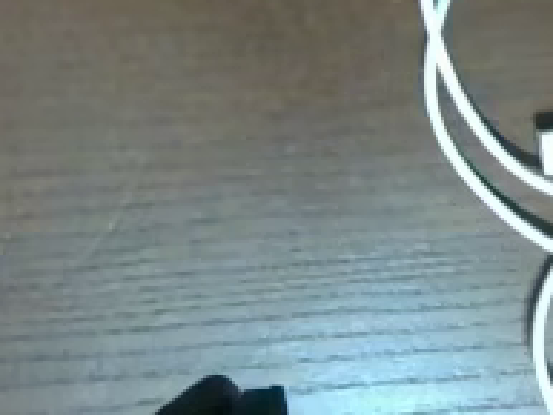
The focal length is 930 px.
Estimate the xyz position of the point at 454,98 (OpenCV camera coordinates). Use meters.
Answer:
(0.042, -0.026, 0.218)

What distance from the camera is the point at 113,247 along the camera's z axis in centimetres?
22.9

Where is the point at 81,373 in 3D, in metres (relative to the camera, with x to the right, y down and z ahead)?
(-0.041, 0.037, 0.234)

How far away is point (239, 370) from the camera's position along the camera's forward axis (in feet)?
0.762

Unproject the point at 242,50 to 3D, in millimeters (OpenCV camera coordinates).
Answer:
(-7, -36, 220)

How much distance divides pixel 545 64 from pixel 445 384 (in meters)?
0.082

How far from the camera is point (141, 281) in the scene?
9.04 inches

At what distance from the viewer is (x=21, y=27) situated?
0.727 feet

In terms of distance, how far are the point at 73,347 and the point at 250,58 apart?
0.250 feet

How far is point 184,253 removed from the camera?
0.228m

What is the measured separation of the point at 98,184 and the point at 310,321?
5.7 cm

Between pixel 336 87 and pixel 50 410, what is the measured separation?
97 mm

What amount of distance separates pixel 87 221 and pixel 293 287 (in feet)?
0.158

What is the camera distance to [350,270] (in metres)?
0.227

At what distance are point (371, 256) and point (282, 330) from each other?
0.088 feet

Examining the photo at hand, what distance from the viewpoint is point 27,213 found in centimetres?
22.8

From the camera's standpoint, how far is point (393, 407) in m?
0.233

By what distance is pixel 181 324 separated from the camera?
0.231 m
